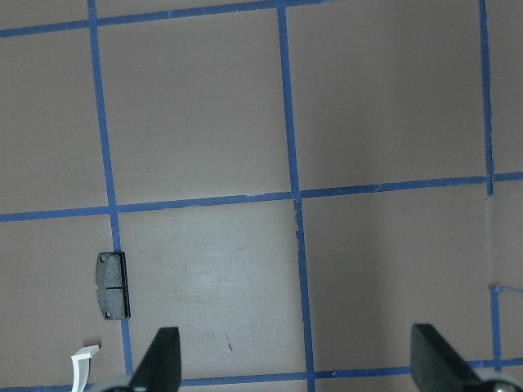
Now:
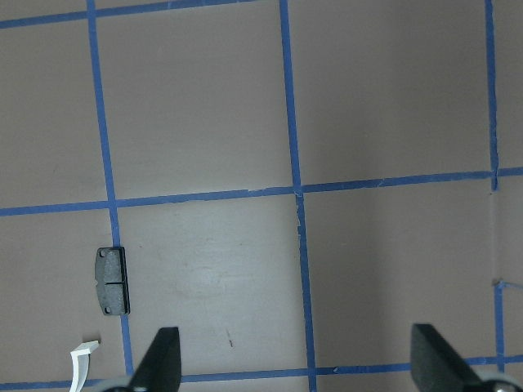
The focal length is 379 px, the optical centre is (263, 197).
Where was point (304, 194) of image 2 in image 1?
[302, 199]
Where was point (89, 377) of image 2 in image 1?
[89, 381]
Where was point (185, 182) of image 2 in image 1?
[185, 188]
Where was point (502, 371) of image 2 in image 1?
[500, 372]
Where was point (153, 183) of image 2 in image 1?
[153, 189]
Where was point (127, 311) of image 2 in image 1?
[127, 316]
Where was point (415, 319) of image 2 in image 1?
[414, 320]
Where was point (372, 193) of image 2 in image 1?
[369, 198]
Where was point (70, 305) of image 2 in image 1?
[71, 309]
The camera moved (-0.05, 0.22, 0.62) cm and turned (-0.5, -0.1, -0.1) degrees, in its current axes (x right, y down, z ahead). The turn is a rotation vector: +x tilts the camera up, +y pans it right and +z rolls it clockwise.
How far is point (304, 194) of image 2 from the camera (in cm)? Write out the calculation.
Same point in image 1: (302, 199)
Lens distortion: small
Without the rotation = (302, 199) rotated by (0.5, 0.1, 0.1) degrees = (303, 196)
Disparity in y = 196 − 194 = 2 px, too small to triangulate
Depth by eye ≈ 47.8 cm
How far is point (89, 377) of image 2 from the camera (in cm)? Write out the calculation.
Same point in image 1: (89, 381)
Lens distortion: small
Without the rotation = (89, 381) rotated by (0.5, 0.1, 0.1) degrees = (90, 376)
Disparity in x = 90 − 89 = 1 px, too small to triangulate
Depth by eye ≈ 50.8 cm
